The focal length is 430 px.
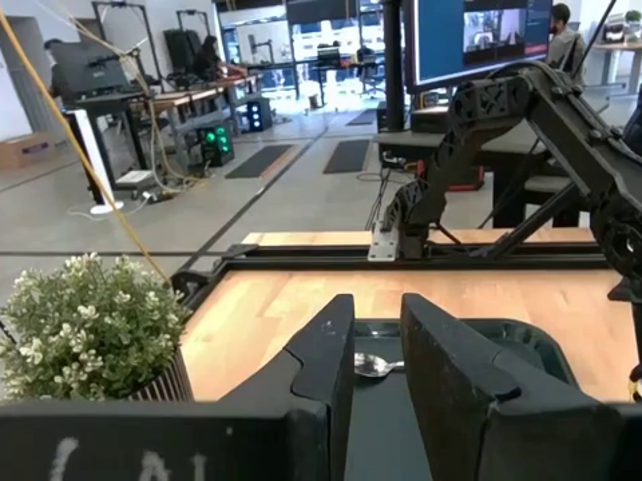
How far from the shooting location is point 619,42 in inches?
186.71

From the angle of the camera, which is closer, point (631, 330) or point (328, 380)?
point (328, 380)

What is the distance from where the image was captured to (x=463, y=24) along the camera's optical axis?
1110mm

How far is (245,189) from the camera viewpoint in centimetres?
455.5

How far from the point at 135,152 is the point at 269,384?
548.2cm

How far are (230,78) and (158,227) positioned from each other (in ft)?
9.375

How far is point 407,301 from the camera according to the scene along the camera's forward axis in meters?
0.098

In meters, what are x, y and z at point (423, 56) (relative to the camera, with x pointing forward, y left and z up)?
(1.032, -0.246, 0.442)

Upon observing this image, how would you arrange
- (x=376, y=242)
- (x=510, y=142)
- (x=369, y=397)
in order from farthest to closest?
(x=510, y=142), (x=376, y=242), (x=369, y=397)

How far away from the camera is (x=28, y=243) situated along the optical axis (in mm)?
3709

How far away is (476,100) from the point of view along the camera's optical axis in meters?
0.485

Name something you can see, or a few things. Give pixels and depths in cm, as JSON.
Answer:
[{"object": "large lit monitor screen", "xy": [492, 32], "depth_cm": 121.0}]

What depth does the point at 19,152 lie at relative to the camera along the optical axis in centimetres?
592.4

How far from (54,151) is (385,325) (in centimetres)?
710.7

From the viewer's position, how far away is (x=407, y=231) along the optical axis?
31.15 inches

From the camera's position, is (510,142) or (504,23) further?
(504,23)

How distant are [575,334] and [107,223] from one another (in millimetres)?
4098

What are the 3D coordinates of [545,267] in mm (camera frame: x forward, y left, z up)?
(760, -403, -49)
